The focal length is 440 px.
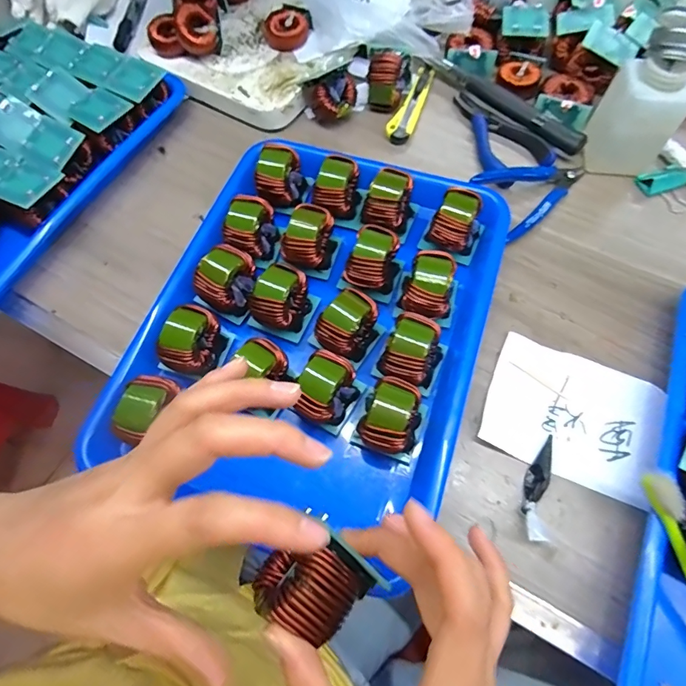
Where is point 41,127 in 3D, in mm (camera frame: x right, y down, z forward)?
(-282, -201, 408)

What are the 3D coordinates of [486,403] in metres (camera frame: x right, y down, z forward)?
(0.108, 0.045, 0.329)

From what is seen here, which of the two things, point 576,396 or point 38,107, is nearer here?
point 576,396

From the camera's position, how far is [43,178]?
0.377m

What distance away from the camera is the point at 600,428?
0.323 m

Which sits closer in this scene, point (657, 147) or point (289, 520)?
point (289, 520)

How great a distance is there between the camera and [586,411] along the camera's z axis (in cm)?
32.9

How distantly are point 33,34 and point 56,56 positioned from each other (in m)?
0.050

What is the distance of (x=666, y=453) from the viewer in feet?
0.941

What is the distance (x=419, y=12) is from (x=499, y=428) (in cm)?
44.7

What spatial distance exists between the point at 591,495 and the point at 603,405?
0.070 m

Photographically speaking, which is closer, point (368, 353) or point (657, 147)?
point (368, 353)

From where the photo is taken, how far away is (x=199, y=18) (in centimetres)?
45.5

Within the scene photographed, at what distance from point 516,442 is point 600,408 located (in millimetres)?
73

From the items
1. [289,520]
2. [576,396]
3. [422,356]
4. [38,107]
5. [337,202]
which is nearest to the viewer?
[289,520]

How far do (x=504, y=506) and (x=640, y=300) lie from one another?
21.4cm

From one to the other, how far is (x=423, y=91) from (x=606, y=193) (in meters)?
0.216

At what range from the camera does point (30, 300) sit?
1.272 ft

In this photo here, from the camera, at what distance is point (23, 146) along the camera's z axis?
40.3cm

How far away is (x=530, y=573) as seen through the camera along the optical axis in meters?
0.286

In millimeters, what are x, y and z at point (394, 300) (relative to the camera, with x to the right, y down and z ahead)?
(43, -35, 365)

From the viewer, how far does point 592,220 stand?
406 mm

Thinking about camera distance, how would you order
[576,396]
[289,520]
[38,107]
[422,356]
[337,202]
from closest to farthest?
[289,520] < [422,356] < [576,396] < [337,202] < [38,107]
